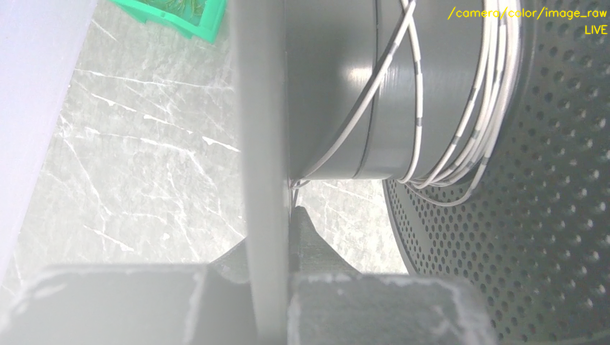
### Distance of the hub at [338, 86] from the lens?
8.2 cm

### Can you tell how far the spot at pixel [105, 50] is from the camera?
54.2 cm

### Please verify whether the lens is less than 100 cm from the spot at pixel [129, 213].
yes

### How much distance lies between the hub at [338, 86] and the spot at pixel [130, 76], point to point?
56.8 cm

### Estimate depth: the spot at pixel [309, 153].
9.1 cm

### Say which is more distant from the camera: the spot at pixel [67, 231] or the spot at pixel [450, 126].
the spot at pixel [67, 231]

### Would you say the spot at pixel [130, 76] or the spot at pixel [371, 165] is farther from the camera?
the spot at pixel [130, 76]

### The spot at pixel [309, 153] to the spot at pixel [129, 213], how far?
54.1 cm

